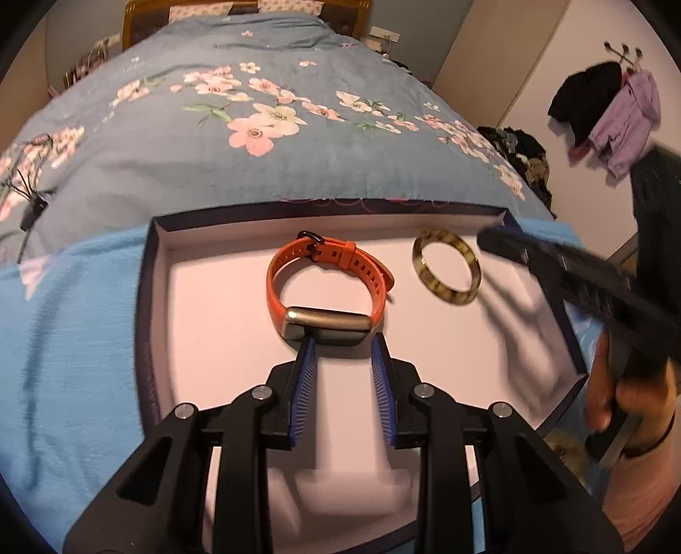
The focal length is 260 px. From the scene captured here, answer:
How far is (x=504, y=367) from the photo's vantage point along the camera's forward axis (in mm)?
160

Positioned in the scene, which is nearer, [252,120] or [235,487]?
[235,487]

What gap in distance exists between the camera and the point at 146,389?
0.079 metres

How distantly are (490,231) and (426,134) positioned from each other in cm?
51.2

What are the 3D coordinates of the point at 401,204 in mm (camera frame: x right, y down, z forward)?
(40, -49, 175)

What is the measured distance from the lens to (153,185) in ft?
0.779

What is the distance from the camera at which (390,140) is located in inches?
17.47

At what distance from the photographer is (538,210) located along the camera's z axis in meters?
0.530

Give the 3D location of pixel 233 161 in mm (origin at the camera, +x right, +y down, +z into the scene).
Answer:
(-135, -139, 280)

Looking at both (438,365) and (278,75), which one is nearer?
(438,365)

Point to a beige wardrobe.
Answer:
(498, 68)

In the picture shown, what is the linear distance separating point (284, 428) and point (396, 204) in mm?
152

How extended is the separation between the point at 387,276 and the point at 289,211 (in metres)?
0.070

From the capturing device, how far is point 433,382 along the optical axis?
0.463 ft

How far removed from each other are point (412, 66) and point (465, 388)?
255.4 cm

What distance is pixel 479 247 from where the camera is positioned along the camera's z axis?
0.160 meters

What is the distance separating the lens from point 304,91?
521 millimetres

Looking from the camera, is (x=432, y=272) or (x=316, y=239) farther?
(x=432, y=272)
